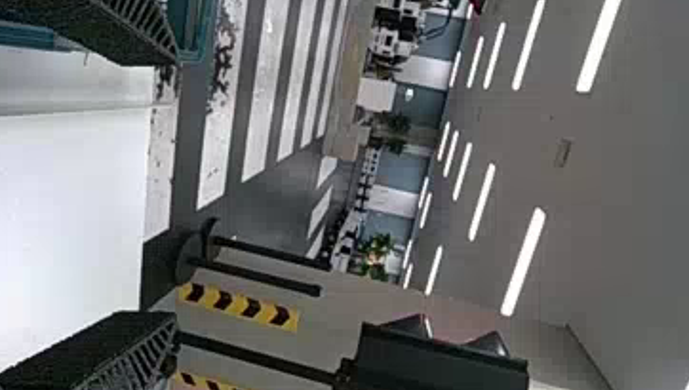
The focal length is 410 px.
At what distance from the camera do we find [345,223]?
38.180 ft

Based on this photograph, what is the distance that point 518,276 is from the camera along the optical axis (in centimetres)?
424.7

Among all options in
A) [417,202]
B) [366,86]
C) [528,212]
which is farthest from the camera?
[417,202]

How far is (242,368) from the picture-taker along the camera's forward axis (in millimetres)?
2669

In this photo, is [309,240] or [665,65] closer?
[665,65]

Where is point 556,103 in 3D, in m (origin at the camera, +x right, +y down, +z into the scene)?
(2.251, -0.973, 4.392)

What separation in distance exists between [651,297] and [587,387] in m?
0.64

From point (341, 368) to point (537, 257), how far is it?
2.86 meters

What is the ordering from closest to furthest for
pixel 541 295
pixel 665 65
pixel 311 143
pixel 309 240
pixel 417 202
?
pixel 665 65, pixel 541 295, pixel 311 143, pixel 309 240, pixel 417 202

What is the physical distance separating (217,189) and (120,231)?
2338 mm

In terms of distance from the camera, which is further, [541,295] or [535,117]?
[535,117]

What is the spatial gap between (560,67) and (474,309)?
2998mm

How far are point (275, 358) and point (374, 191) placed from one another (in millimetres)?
13991

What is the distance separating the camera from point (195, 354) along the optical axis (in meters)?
2.71

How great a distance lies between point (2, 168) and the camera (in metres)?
0.41

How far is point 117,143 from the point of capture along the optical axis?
1.869ft

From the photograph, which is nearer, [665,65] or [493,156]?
[665,65]

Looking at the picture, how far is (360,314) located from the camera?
2763mm

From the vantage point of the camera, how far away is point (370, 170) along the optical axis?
15.42m

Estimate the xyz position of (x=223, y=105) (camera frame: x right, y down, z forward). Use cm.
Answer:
(-78.7, -58.5, 266.3)

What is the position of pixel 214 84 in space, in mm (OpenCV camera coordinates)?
(-785, -667, 2457)

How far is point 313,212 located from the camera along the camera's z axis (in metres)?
7.14

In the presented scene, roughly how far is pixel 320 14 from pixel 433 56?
422.73 inches
